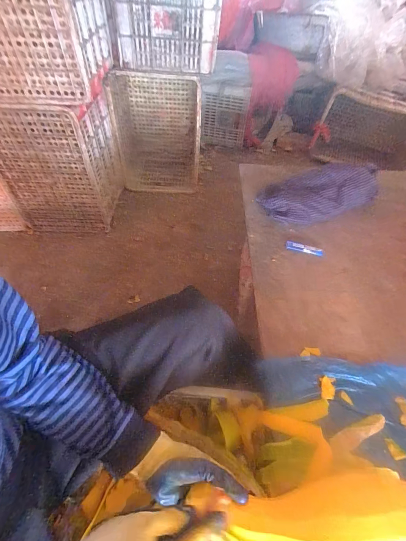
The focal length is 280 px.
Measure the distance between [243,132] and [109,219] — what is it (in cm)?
100.2

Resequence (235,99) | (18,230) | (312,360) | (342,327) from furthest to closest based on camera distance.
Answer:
(235,99) → (18,230) → (342,327) → (312,360)

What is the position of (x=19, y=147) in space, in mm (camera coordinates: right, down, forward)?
(-579, -386, 868)

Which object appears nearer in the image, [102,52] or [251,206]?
[251,206]

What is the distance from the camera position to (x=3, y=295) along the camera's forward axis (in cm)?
33.1

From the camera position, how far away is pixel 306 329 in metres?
0.580

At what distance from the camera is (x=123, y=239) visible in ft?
3.935

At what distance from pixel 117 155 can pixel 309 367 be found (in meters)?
1.106

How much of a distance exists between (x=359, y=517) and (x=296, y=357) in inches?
9.49

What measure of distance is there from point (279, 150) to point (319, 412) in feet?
5.164

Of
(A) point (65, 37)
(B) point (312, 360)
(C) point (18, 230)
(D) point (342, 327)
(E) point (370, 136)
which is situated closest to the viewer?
(B) point (312, 360)

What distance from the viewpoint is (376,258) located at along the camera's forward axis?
2.258 feet

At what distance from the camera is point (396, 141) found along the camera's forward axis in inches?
62.31

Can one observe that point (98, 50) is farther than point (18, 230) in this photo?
No

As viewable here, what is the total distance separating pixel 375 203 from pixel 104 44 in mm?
949

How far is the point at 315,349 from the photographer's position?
539mm

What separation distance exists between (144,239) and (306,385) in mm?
907

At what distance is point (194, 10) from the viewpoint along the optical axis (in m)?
0.841

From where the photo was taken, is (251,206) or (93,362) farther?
(251,206)

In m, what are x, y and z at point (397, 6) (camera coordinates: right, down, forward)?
(0.944, -1.284, 1.342)

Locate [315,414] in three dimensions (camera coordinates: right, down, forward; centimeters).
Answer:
(19.3, 24.7, 47.2)

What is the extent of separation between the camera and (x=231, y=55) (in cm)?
133.0

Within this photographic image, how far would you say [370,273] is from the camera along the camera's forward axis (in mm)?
661
